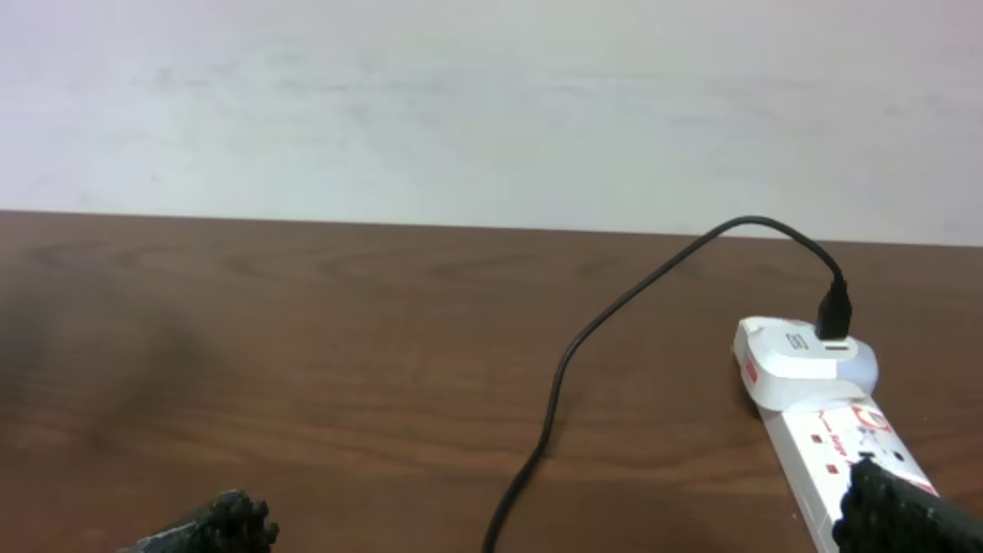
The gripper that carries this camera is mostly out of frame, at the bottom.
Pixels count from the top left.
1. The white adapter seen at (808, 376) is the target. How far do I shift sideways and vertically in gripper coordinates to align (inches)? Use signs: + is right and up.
(6.0, -3.6)
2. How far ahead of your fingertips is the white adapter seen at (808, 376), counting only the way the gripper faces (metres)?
0.209
